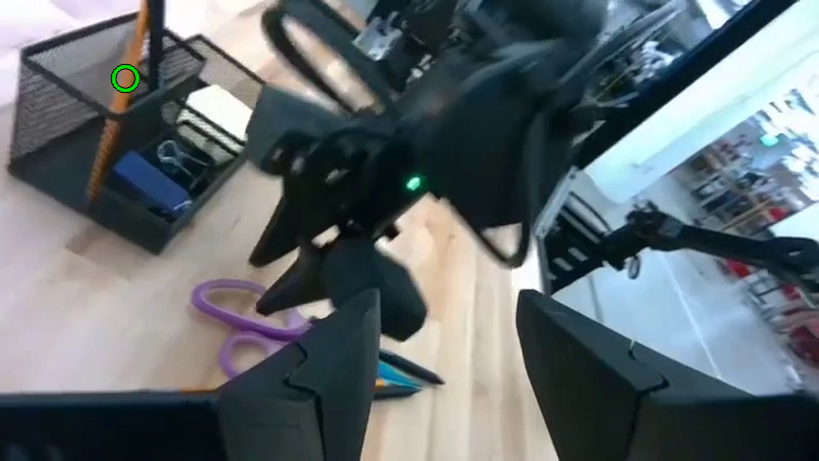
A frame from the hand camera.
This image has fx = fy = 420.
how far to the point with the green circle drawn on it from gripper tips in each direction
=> 203 mm to the left, 60 mm up, 196 mm forward.
